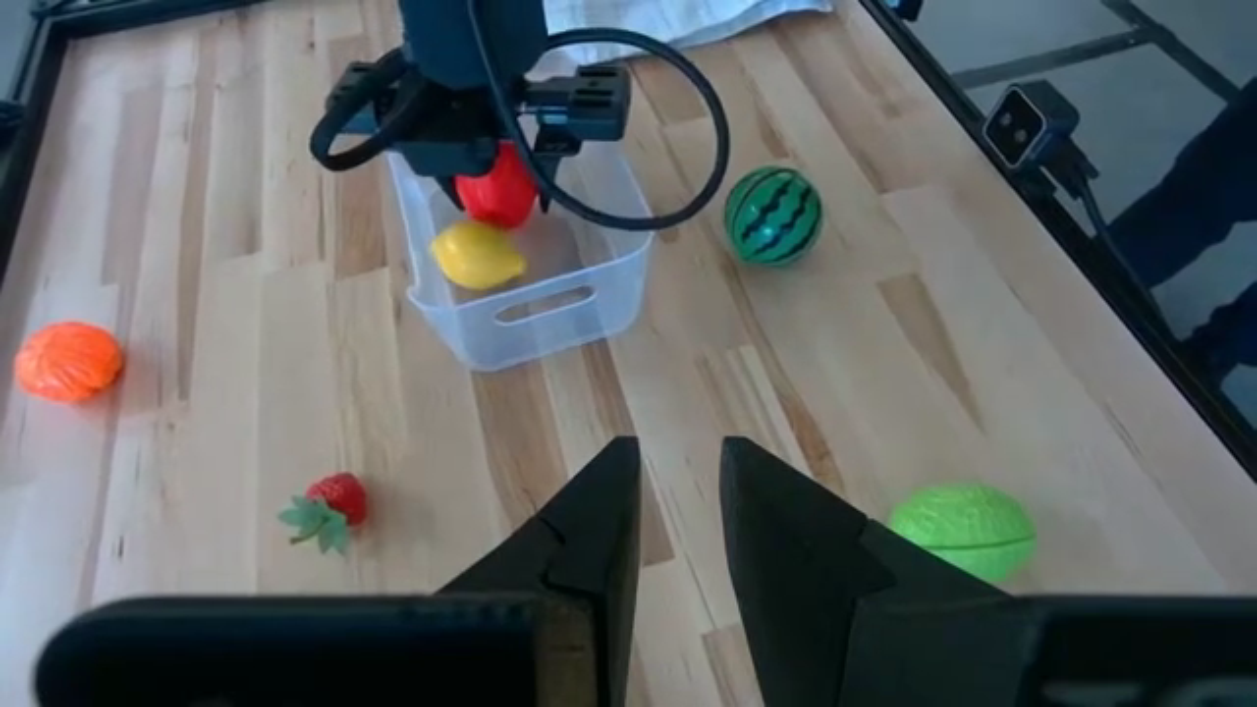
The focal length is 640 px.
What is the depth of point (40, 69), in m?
0.565
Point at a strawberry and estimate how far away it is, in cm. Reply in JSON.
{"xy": [328, 511], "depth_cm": 33.1}
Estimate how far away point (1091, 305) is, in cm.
40.6
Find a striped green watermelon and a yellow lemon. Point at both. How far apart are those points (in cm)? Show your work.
Striped green watermelon: pixel (774, 213), depth: about 39.5 cm
Yellow lemon: pixel (478, 256), depth: about 38.5 cm
Offset across the image: about 18.4 cm
Depth offset = 39.5 - 38.5 = 1.0 cm
Total distance = sqrt(offset across the image^2 + depth offset^2) = sqrt(18.4^2 + 1.0^2) = 18.4 cm
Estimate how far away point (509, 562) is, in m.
0.064
